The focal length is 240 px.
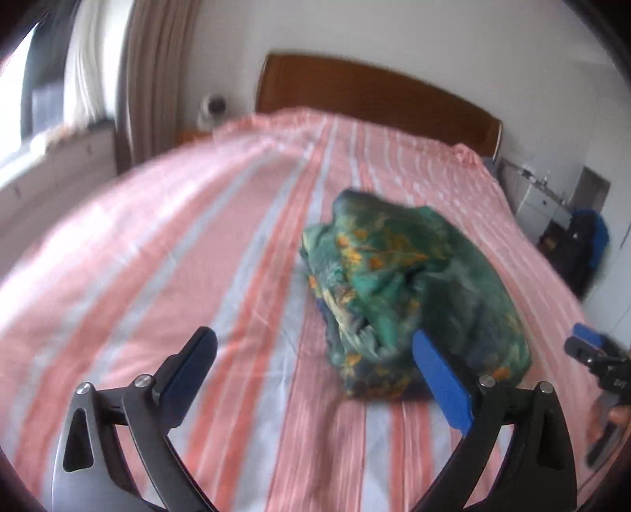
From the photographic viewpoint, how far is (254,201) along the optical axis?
0.547 m

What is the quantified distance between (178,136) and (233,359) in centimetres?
220.1

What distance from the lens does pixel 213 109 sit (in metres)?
1.521

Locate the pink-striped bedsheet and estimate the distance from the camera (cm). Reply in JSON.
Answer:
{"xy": [158, 236], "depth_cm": 38.5}

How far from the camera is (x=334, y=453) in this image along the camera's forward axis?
0.184m

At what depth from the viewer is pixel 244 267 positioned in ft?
1.232

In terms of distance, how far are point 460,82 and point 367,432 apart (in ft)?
7.293

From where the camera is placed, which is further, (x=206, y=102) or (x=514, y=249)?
(x=206, y=102)

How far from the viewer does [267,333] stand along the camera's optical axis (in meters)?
0.290

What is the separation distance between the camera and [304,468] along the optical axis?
0.173 meters

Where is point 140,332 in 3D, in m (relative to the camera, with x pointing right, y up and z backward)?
(-0.218, -0.087, -0.243)

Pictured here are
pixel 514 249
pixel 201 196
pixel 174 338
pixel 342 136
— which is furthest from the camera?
pixel 342 136

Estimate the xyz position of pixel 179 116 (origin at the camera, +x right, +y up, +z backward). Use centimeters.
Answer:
(-119.0, 130.2, -164.2)

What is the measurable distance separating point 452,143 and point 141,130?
2.374 m

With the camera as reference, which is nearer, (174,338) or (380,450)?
(380,450)

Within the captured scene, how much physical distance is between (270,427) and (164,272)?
0.890ft

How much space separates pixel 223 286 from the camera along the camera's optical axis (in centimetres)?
33.5

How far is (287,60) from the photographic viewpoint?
1285 mm
